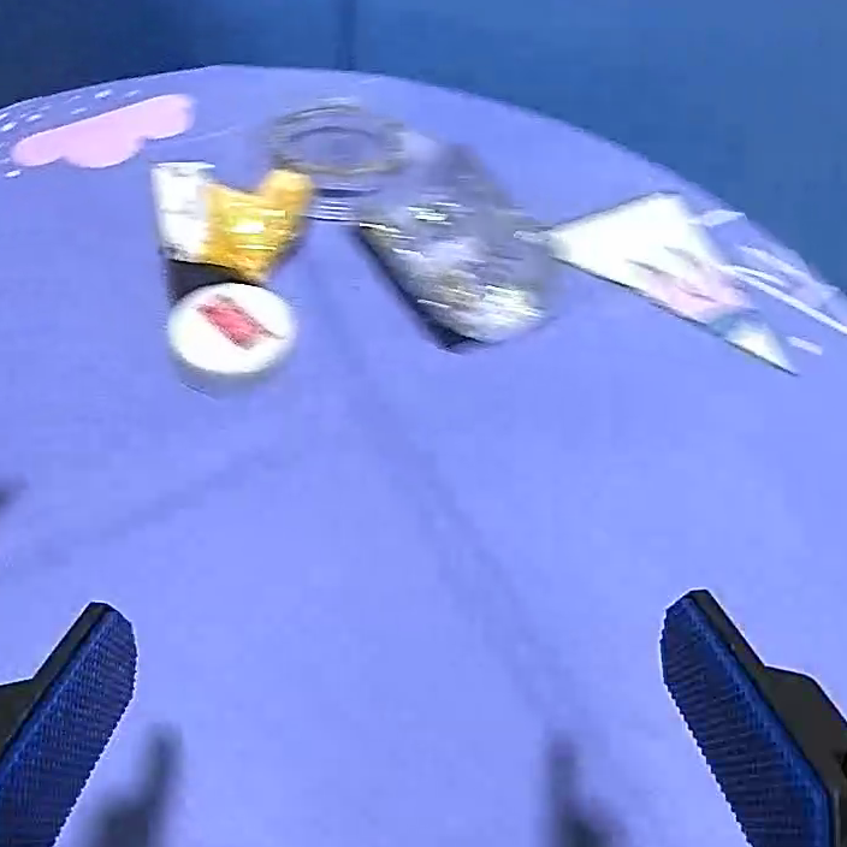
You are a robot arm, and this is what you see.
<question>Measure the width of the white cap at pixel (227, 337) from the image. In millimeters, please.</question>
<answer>40 millimeters</answer>
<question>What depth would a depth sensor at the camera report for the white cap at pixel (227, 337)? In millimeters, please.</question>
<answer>222 millimeters</answer>
